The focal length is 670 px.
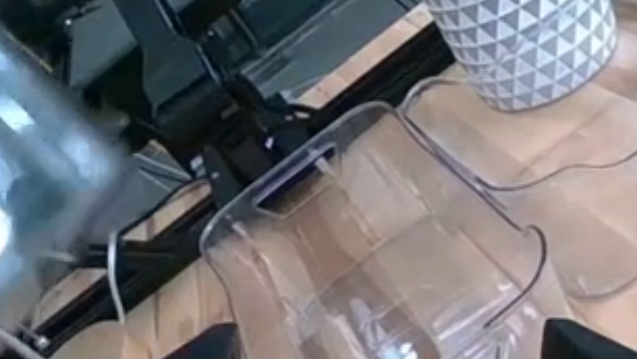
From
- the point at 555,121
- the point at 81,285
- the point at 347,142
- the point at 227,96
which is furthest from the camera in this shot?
the point at 81,285

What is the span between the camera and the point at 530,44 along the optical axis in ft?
1.785

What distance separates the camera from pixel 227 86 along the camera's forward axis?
0.661 metres

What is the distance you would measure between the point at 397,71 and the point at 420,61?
0.028m

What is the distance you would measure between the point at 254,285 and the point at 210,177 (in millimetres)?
133

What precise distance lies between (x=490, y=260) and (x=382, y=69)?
0.347 m

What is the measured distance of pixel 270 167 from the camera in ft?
2.290

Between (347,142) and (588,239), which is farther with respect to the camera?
(347,142)

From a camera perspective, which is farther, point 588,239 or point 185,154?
point 185,154

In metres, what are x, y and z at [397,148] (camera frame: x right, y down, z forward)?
(0.078, -0.030, 0.665)

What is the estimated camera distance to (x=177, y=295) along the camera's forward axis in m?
0.702

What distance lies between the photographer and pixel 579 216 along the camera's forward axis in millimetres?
457

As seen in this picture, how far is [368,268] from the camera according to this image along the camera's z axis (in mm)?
551

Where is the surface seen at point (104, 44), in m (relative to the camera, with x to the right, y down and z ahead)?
(-0.334, -0.209, 1.080)

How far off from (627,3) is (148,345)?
21.89 inches

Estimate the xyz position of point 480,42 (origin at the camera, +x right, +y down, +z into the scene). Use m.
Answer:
(0.132, -0.111, 0.557)

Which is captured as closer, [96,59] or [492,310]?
[492,310]

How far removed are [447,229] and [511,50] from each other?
15.4cm

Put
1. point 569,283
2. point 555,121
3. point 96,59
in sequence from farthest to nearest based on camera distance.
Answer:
point 96,59
point 555,121
point 569,283

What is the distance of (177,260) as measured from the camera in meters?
0.734

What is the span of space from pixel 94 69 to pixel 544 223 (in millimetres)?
822

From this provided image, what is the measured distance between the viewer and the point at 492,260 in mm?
476

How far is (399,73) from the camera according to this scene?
75.5 cm
